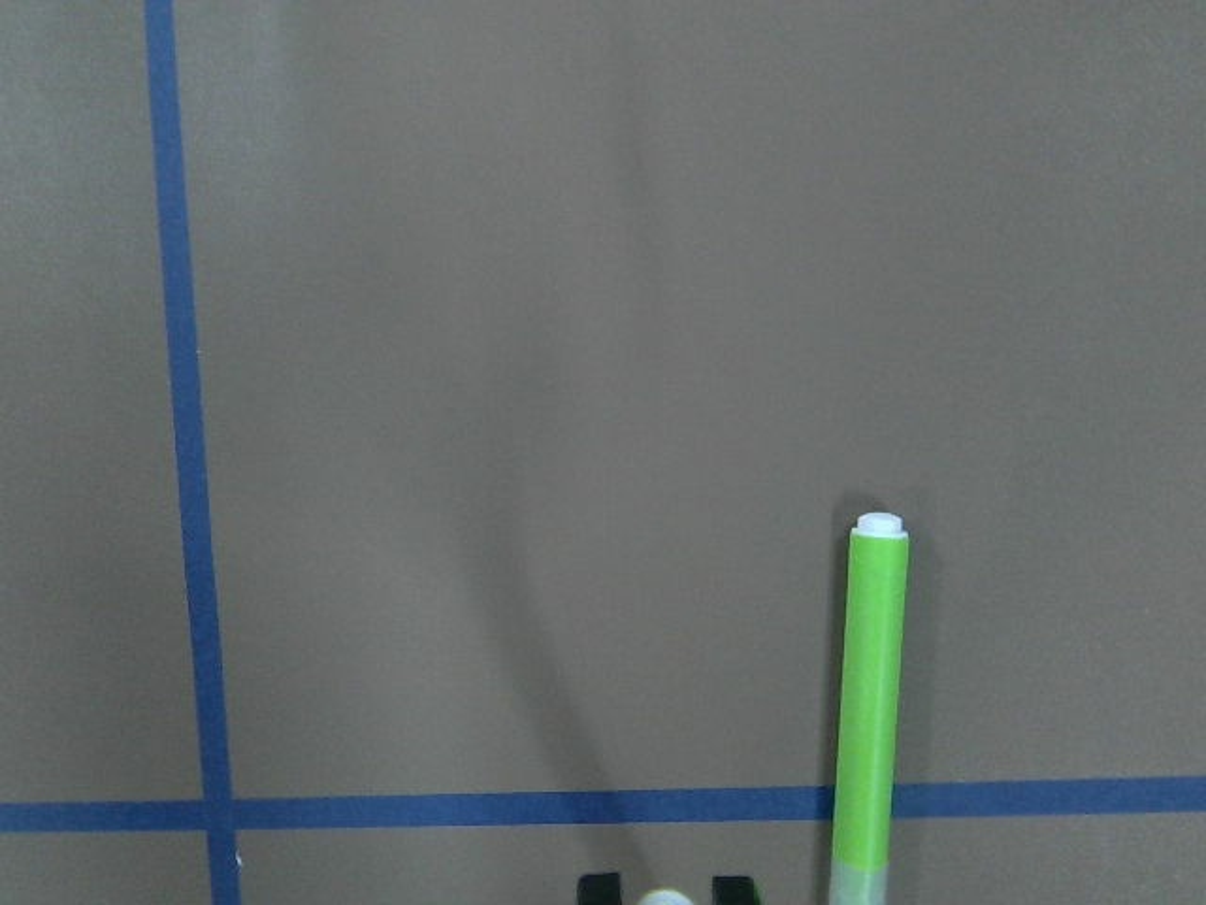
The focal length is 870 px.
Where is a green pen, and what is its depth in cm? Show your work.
Position in the image: (877, 538)
Edges: (841, 707), (896, 711)
Apparent size = sqrt((896 - 841)**2 + (711 - 707)**2) = 55 px
Real size ~ 1.5 cm
Depth = focal length * real size / apparent size = 870 * 1.5 / 55 = 23.7 cm
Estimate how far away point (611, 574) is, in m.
0.264
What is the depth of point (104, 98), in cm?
28.3
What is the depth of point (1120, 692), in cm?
24.5
